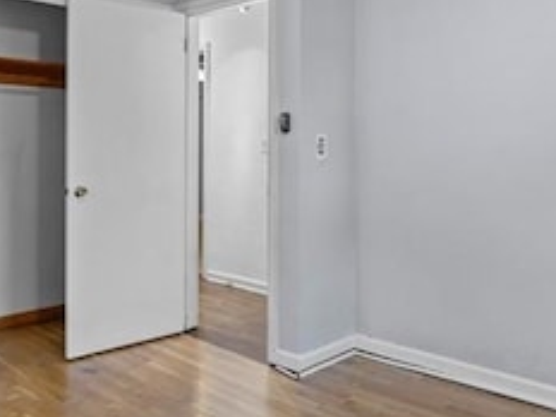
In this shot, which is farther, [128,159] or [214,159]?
[214,159]

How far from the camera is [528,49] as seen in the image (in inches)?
120

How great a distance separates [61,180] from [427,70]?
8.54ft

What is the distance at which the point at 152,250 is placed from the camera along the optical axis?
392cm

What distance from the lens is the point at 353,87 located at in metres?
3.74

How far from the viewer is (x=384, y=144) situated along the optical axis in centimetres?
364

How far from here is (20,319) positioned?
4.25 metres

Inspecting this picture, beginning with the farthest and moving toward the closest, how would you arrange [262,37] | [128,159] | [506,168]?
[262,37] > [128,159] > [506,168]

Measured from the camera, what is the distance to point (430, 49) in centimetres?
339

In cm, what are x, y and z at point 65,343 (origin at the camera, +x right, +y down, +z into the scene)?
(-122, 75, 365)

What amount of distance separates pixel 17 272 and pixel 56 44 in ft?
5.17

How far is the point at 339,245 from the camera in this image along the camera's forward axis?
12.2 ft

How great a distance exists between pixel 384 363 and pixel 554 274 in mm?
1101

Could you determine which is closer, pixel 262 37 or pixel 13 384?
pixel 13 384

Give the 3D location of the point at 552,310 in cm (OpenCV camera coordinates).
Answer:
(130, 46, 308)

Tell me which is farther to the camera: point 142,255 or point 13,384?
point 142,255

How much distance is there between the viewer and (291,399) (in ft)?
10.4

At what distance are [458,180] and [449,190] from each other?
3.1 inches

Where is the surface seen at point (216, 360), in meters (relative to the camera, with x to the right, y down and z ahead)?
(-0.36, 0.85, 3.68)

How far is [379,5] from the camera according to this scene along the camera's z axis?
358 cm

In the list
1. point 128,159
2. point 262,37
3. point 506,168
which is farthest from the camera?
point 262,37

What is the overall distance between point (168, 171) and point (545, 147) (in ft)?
7.17

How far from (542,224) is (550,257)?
160mm
